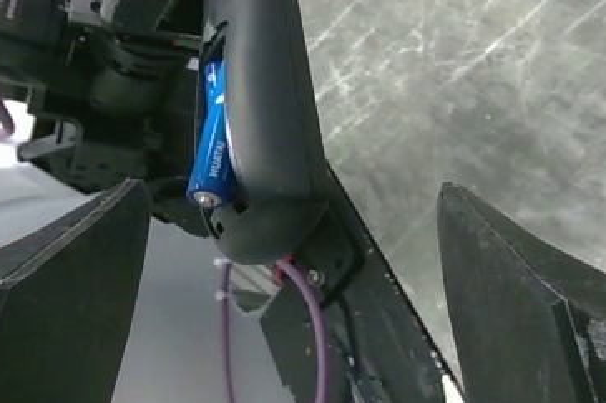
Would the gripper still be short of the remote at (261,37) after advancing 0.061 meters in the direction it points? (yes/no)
No
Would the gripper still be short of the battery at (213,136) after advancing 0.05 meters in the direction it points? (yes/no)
No
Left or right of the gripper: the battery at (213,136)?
Easy: left.
